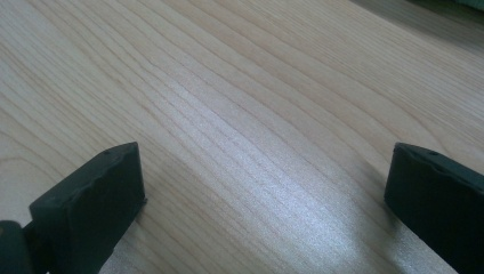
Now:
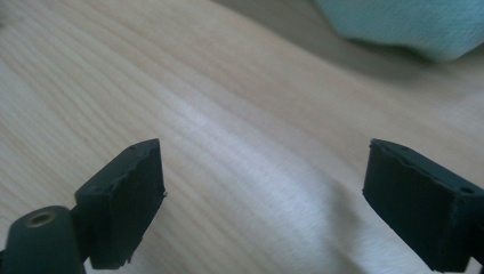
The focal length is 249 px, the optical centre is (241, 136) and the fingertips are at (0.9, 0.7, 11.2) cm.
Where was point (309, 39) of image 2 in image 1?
out of view
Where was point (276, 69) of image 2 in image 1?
[333, 23]
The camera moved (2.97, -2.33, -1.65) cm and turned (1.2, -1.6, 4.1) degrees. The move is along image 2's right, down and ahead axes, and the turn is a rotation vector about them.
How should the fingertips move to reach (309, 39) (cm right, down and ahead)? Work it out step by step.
In image 1: out of view, so can't triangulate
Depth by eye ≈ 16.6 cm
Right of the camera = (x - centre x) * depth / focal length = (309 - 241) * 16.6 / 249 = 4.5 cm
Down from the camera = (y - centre y) * depth / focal length = (39 - 136) * 16.6 / 249 = -6.5 cm
From the fingertips = (right, down, depth) - fingertips = (4.5, -6.5, 16.6) - (0.9, 0.7, 11.2) = (3.6, -7.2, 5.4) cm
Between the fingers? no
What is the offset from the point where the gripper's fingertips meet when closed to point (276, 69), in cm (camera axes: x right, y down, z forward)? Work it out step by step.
In image 1: (333, 23)
Lens distortion: small
Without the rotation = (333, 23) rotated by (-1.2, 1.6, -4.1) degrees = (332, 22)
Parallax in x = 332 - 276 = 56 px
Pixels from centre = 332 - 241 = 91 px
Depth = (focal length * move right - pixels from centre * move ahead) / parallax = (249 * 2.97 - 91 * (-1.65)) / 56 = (739.53 - (-150.15)) / 56 = 889.68 / 56 = 15.9 cm
Right of the camera = (x - centre x) * depth / focal length = (276 - 241) * 15.9 / 249 = 2.2 cm
Down from the camera = (y - centre y) * depth / focal length = (69 - 136) * 15.9 / 249 = -4.3 cm
From the fingertips = (right, down, depth) - fingertips = (2.2, -4.3, 15.9) - (0.9, 0.7, 11.2) = (1.3, -5.0, 4.7) cm
Between the fingers? no
